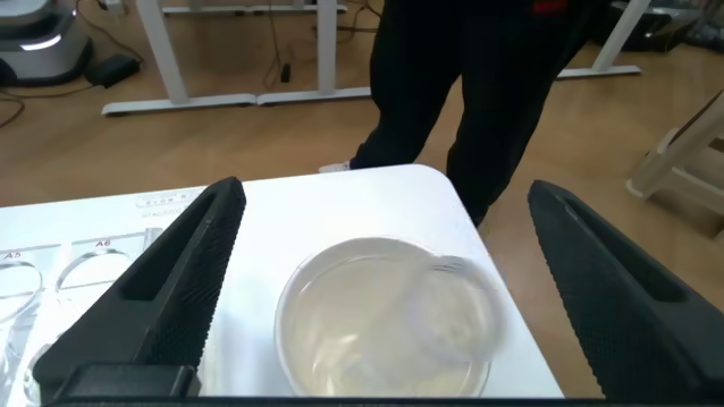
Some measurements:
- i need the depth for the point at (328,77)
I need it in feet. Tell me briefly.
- About 5.1 ft from the camera.
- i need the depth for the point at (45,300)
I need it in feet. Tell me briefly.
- About 0.7 ft from the camera.
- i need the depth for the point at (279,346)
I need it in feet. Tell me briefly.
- About 0.4 ft from the camera.
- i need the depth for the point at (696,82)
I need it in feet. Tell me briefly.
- About 6.6 ft from the camera.
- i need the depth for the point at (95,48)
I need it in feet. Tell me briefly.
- About 5.8 ft from the camera.
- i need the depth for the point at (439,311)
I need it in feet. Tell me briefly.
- About 0.5 ft from the camera.
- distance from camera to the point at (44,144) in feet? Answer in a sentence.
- The camera is 4.3 ft from the point at (44,144).
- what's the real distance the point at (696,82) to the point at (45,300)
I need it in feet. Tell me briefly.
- Roughly 9.1 ft in a straight line.
